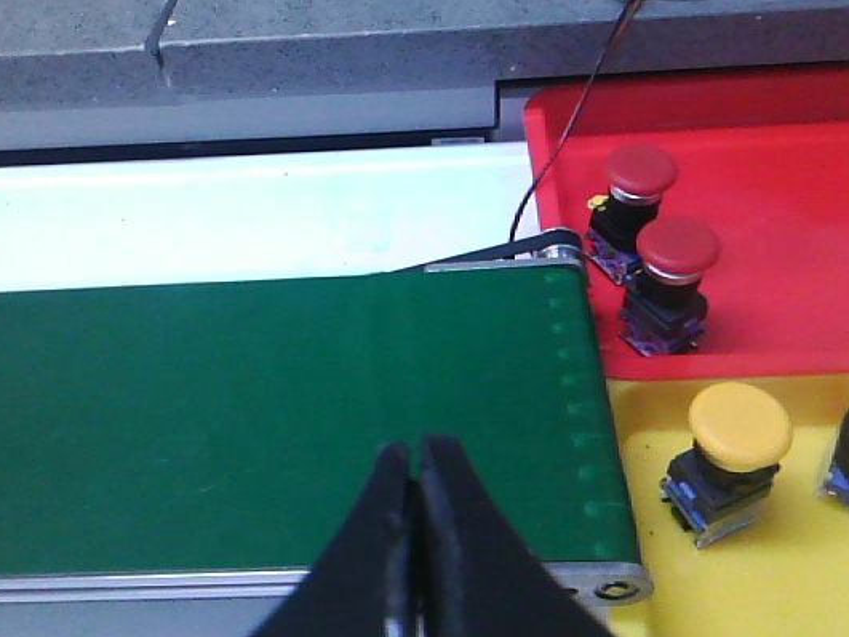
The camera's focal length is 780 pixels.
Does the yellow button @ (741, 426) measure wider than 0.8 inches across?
yes
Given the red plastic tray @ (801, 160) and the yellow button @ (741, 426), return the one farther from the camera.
the red plastic tray
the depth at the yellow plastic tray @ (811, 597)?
12.8 inches
